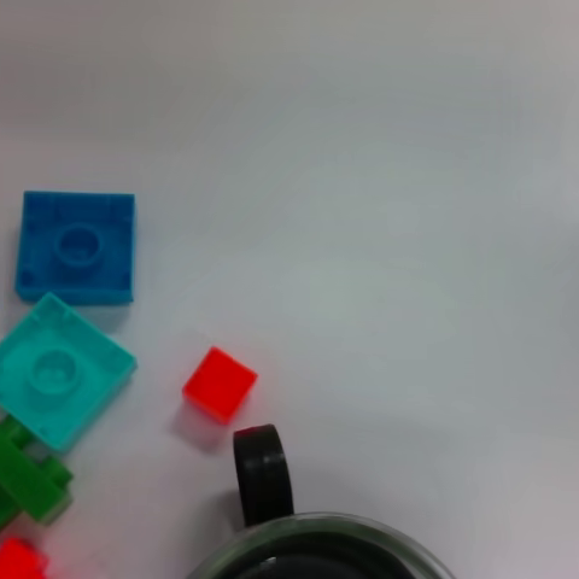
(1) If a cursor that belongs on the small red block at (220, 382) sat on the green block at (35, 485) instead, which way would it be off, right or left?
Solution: Left.
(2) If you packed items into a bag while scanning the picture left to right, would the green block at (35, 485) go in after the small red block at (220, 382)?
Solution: No.
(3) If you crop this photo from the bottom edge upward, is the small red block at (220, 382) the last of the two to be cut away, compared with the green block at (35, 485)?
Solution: Yes.
